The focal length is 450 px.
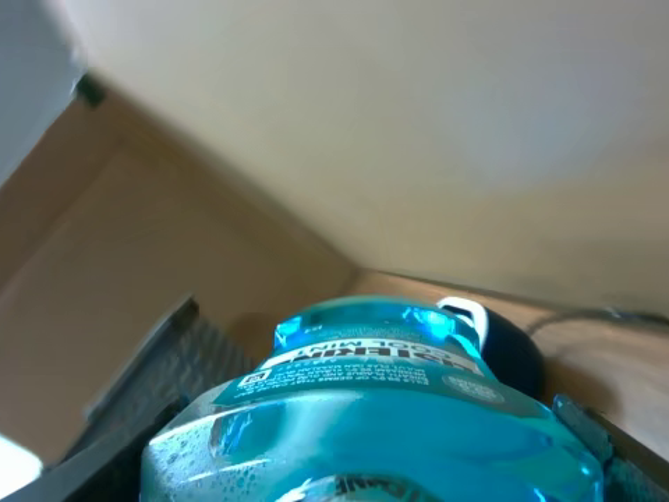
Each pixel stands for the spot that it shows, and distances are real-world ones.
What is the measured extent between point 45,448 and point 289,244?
2.310 feet

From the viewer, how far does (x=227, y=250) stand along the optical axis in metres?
1.114

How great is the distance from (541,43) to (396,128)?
19.0 cm

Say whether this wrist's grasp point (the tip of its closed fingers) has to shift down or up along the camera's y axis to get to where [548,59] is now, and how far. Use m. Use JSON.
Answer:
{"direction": "up", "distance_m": 0.122}

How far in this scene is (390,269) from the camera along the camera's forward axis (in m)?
0.873

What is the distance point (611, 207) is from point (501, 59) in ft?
0.365

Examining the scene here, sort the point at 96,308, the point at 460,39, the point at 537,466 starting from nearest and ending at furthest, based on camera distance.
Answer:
the point at 537,466
the point at 460,39
the point at 96,308

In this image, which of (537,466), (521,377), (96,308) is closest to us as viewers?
(537,466)

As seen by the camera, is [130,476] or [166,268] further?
[166,268]

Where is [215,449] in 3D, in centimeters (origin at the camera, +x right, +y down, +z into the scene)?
(-1.7, 2.9, 6.8)

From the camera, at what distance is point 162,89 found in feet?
2.784

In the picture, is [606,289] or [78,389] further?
[78,389]

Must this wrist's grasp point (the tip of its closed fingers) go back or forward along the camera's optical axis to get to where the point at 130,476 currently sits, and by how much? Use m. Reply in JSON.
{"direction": "back", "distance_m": 0.029}

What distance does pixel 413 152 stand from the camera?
39.6 cm

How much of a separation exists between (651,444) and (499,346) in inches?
4.28

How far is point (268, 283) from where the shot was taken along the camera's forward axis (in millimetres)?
1138

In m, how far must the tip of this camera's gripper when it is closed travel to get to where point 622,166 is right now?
0.205

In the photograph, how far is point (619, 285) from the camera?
1.038ft

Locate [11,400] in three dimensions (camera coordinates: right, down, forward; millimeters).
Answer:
(-697, 326, 1039)

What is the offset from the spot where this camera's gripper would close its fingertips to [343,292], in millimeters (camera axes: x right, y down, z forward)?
(17, 64, 1000)

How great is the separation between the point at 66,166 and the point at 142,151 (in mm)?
156

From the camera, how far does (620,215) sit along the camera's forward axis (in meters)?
0.250

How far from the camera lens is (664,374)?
0.279 m

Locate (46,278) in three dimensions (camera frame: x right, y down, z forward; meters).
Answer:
(-0.622, 0.059, 1.033)

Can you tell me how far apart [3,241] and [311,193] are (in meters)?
0.685

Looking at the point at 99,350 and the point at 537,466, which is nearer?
the point at 537,466

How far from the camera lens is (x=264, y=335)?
1141 mm
